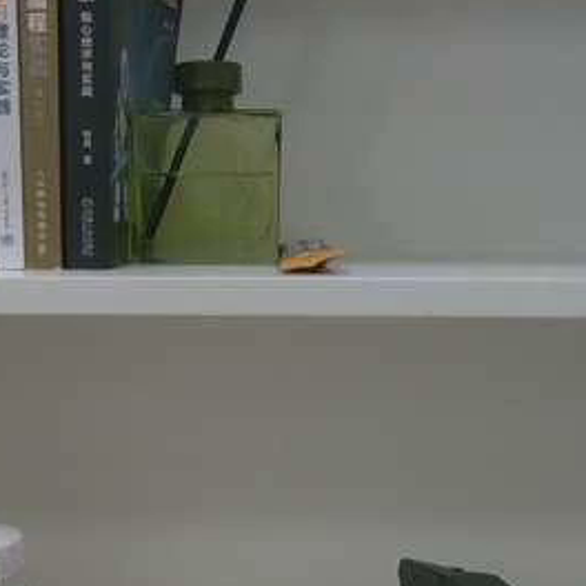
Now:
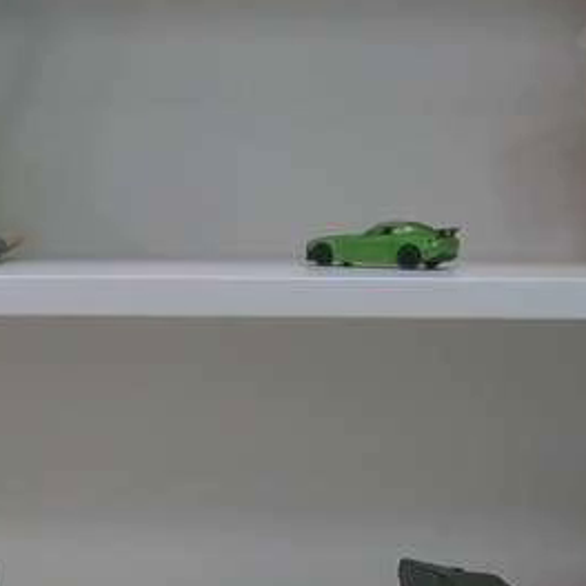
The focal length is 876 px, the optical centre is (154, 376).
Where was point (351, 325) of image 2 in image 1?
out of view
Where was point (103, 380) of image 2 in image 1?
[364, 379]
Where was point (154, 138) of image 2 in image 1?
[426, 141]
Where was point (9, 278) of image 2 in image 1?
[424, 280]
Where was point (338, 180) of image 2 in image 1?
out of view
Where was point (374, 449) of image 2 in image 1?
out of view
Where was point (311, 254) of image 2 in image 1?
out of view
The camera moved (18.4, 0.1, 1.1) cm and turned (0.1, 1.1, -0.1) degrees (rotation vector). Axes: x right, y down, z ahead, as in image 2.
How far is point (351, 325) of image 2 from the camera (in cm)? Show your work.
Match in image 1: out of view, so can't triangulate
Estimated depth ≈ 63.6 cm
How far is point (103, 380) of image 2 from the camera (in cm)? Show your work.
Match in image 1: (364, 379)
Lens distortion: small
With the camera's turn undone = (364, 379) rotated by (-0.1, -1.1, 0.1) degrees = (346, 381)
Shift in x = 346 - 103 = 243 px
Pixels from centre = 346 - 154 = 192 px
Depth = (focal length · move right - pixels from centre · move ahead) / shift = (876 · 18.4 - 192 · 1.1) / 243 = (16118.4 - 211.2) / 243 = 15907.2 / 243 = 65.5 cm
